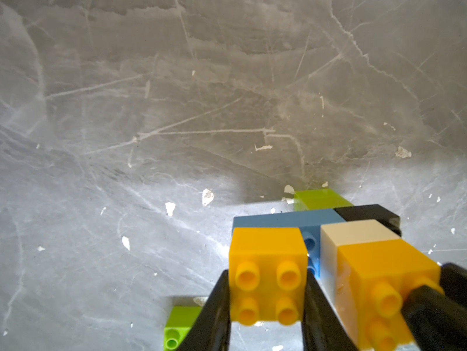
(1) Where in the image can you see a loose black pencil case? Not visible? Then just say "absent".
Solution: absent
